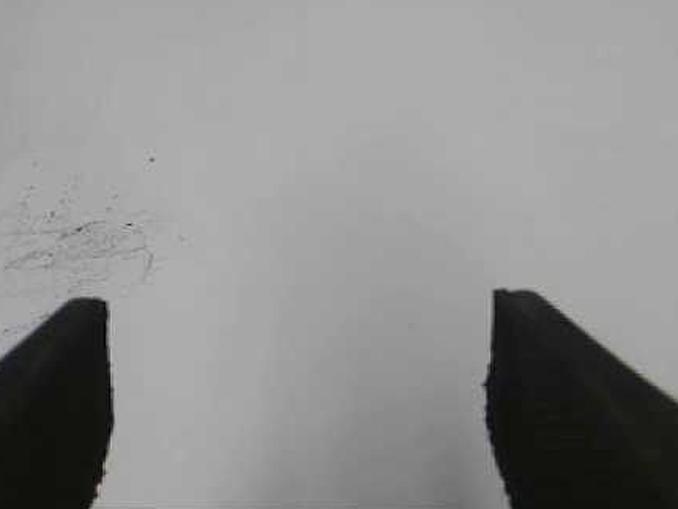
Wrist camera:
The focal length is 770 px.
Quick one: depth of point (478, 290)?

About 40.3 centimeters.

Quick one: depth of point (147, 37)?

About 48.8 centimeters.

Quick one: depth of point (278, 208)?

About 42.3 centimeters.

